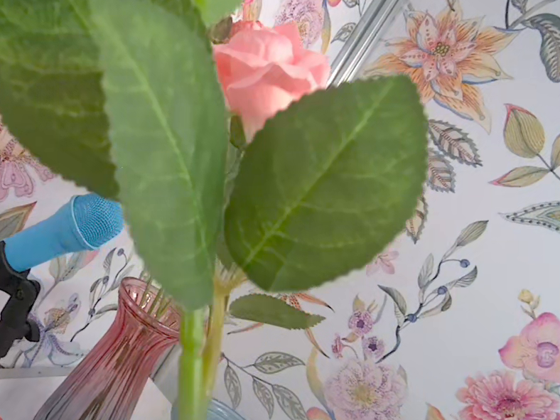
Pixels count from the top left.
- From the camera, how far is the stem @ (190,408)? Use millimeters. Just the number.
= 79
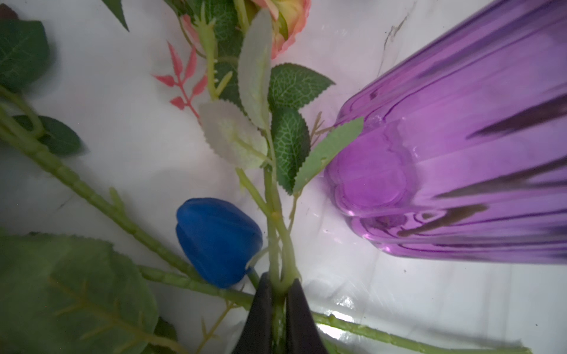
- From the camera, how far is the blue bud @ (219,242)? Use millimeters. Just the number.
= 83
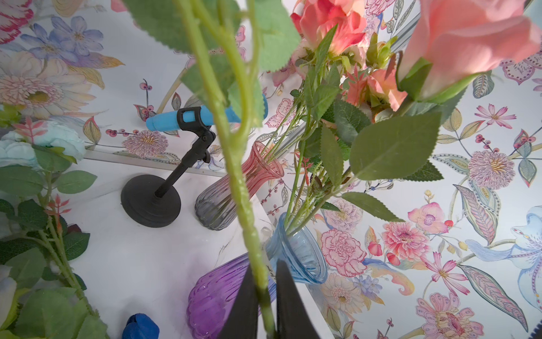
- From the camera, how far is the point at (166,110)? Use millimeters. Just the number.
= 398
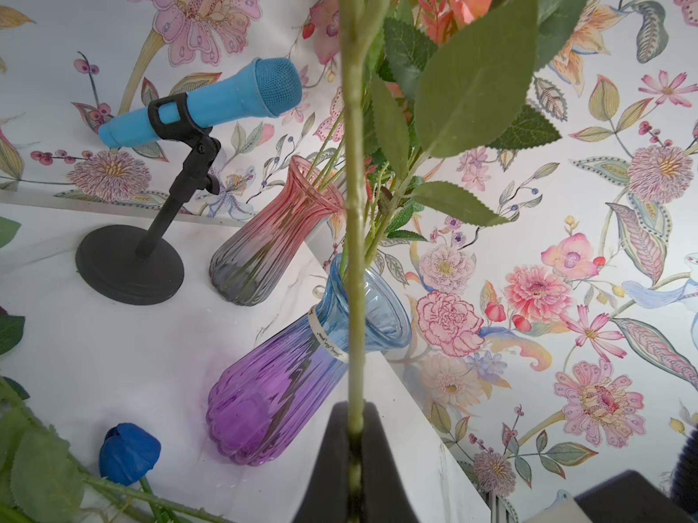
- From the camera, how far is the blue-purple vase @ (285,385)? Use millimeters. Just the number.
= 286
